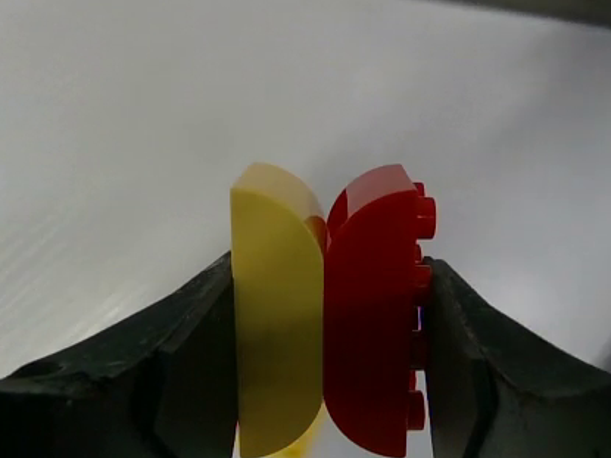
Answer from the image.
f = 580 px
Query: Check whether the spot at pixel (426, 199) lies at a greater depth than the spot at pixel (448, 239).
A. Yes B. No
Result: B.
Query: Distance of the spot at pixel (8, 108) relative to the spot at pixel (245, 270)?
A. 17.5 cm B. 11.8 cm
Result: A.
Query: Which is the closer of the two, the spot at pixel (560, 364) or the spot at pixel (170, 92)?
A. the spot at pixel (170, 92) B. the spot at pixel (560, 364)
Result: B.
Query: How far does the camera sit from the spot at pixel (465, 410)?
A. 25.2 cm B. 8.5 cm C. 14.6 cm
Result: B.
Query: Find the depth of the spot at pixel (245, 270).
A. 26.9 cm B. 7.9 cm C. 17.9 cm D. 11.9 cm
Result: D.
